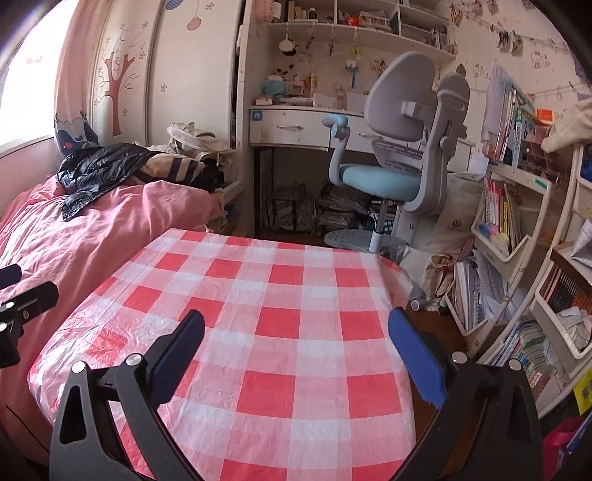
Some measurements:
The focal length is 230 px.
> How far does the surface at (251, 223) sit from the surface at (114, 343)? Tell me briefly.
Around 117.8 centimetres, point to point.
> How far from the camera would you say the surface at (361, 275) is? Tell me briefly.
Approximately 38.7 centimetres.
> what's the real distance the surface at (387, 309) to the surface at (361, 275)
Tell me briefly.
Approximately 9.0 centimetres.
> Tell me how far into the scene the surface at (298, 85) sits, measured from the camera. Tell me briefly.
I'd estimate 117.8 centimetres.
> how far is it the surface at (298, 85) to the surface at (109, 163)
Tell me briefly.
It comes to 116.8 centimetres.
> For this image, determine the depth of the surface at (305, 144). Tell me briefly.
That's 103.4 centimetres.
> Find the distance between the surface at (251, 223) and the camera. Tell me briefly.
It's 135.5 centimetres away.
> Is the surface at (114, 343) further back in the scene than the surface at (387, 309)?
No.
